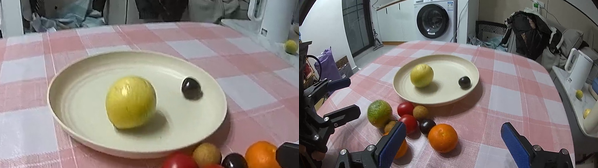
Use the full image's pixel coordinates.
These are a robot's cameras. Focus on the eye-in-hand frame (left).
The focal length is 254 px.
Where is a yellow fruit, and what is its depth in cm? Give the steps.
Pixel: (130, 102)
Edge pixels: (125, 76), (136, 128)
Size in the image = √((136 − 125)² + (128 − 76)²) = 53 px
Actual size ≈ 5.1 cm
Depth = focal length × actual size ÷ size in the image = 254 × 5.1 ÷ 53 = 24.4 cm
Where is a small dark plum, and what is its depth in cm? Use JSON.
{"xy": [192, 87], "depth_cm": 29.3}
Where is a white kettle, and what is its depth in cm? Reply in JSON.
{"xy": [272, 9], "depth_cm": 74.4}
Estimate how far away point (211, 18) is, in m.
1.164
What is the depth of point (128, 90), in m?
0.234
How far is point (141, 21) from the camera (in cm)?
110.7
